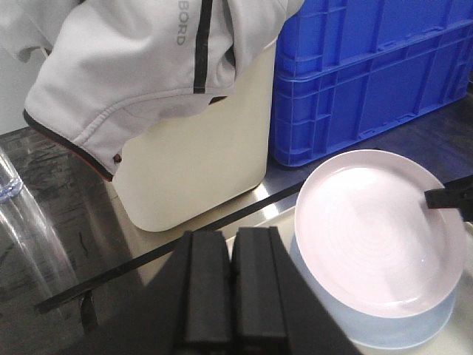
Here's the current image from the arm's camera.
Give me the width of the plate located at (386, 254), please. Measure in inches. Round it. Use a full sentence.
The span of the plate located at (386, 254) from edge to edge is 7 inches.
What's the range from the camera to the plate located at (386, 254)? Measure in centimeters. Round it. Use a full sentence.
Looking through the camera, the plate located at (386, 254) is about 40 centimeters away.
